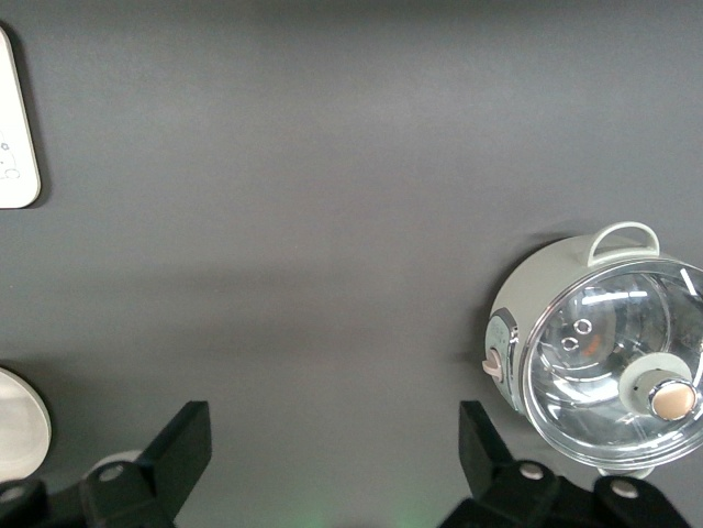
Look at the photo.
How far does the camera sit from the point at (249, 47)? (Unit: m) 0.485 m
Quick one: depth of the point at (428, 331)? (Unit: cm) 57.1 cm
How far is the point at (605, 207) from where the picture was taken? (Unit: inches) 20.6 in
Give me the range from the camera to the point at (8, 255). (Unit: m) 0.554 m
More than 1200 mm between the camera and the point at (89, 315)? no
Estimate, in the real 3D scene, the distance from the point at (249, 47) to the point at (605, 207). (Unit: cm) 46.9 cm
